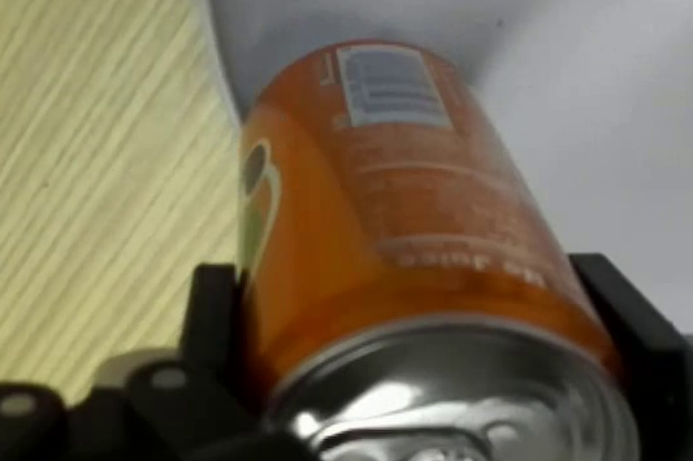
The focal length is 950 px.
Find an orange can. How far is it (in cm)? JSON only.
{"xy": [432, 365], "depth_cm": 12.7}
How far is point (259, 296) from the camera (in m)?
0.147
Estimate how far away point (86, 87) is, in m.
0.244
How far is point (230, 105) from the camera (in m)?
0.225
